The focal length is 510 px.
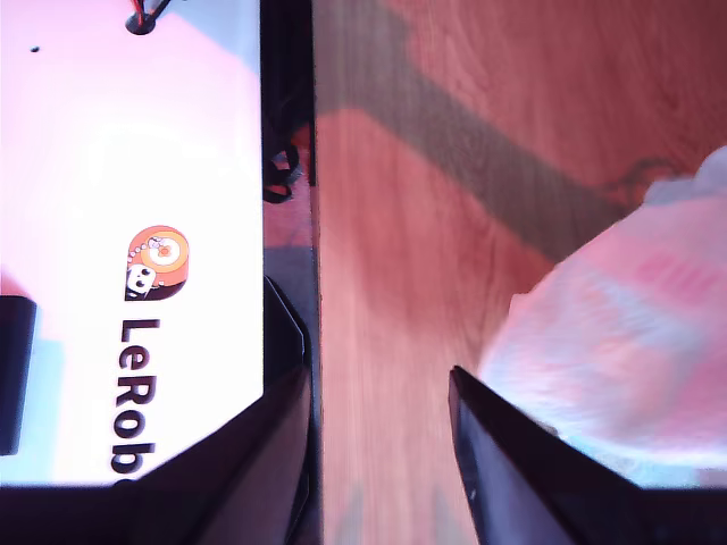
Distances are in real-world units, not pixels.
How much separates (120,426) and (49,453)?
0.036 meters

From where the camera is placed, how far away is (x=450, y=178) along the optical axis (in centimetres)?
35.9

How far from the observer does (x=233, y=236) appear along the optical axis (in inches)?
12.71

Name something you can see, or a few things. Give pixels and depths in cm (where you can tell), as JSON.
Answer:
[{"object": "towel", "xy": [635, 330]}, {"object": "logo", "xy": [160, 261], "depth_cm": 30.9}]

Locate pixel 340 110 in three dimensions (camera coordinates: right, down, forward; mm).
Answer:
(-22, -116, 363)

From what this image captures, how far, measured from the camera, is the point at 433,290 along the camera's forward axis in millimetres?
332

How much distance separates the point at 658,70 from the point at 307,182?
29.8 centimetres

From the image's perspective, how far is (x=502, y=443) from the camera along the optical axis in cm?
9.2

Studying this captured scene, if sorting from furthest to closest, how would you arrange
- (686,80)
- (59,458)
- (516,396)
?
(686,80), (516,396), (59,458)

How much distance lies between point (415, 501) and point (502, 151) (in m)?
0.241

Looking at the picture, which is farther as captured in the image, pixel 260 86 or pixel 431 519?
pixel 260 86

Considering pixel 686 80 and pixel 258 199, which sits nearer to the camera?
pixel 258 199

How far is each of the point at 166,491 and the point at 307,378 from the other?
0.205ft

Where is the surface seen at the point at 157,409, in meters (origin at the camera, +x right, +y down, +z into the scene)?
(-0.117, 0.073, 0.282)

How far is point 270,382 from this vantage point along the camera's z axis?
0.995ft

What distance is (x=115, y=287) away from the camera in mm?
299

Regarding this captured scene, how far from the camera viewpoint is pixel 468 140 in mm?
370

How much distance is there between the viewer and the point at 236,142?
0.344 meters
